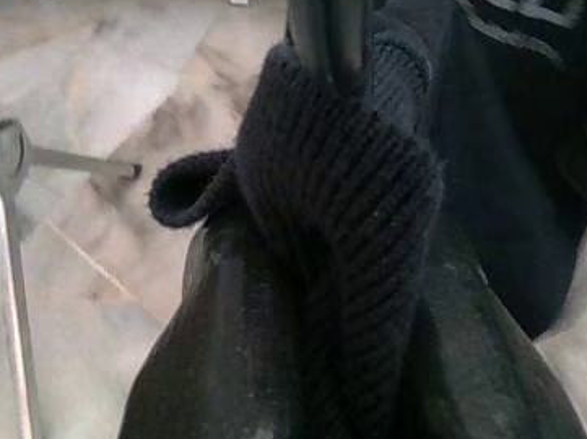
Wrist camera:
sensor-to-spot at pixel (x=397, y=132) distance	6 cm.
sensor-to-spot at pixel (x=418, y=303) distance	6 cm.
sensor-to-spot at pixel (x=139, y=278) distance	87 cm.
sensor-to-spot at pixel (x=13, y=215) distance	66 cm.
